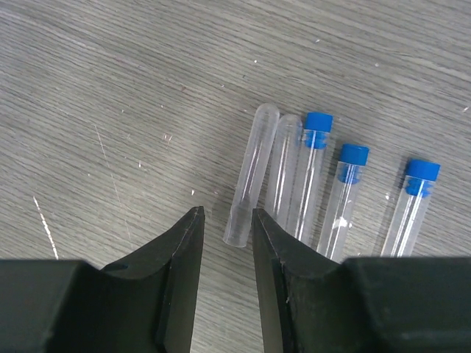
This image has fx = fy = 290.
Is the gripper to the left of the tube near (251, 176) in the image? yes
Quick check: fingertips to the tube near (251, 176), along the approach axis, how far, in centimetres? 2.1 centimetres
